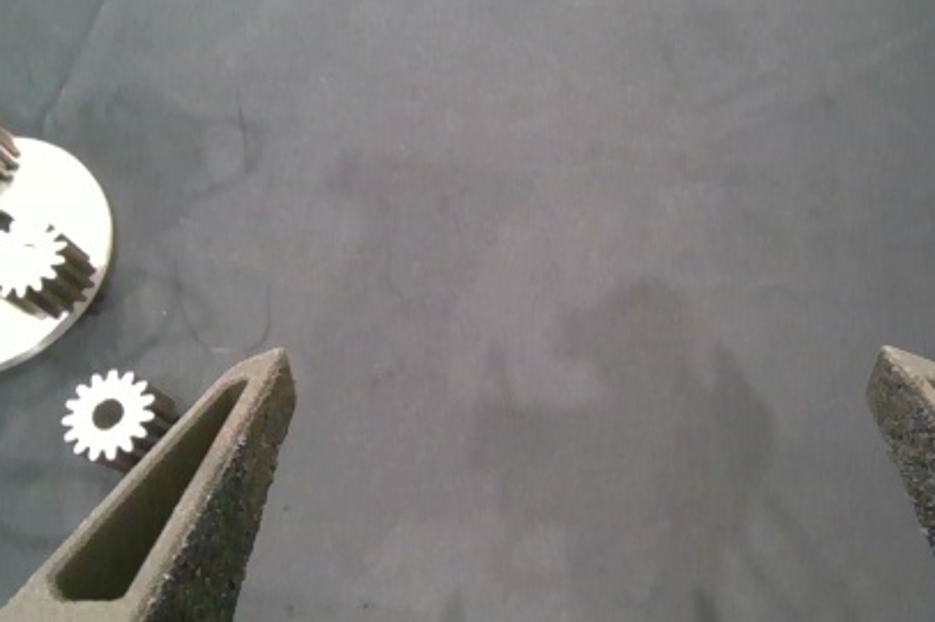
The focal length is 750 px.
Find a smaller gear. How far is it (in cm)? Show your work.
Pixel: (120, 418)
Opposite edges: (88, 454), (143, 380)
Apparent span = sqrt((143 - 88)**2 + (454 - 380)**2) = 92 px
Real span ~ 3.9 cm
Distance = focal length * real span / apparent span = 750 * 3.9 / 92 = 31.8 cm
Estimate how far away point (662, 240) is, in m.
0.37
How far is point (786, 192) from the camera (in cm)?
37.3
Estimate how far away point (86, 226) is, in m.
0.39
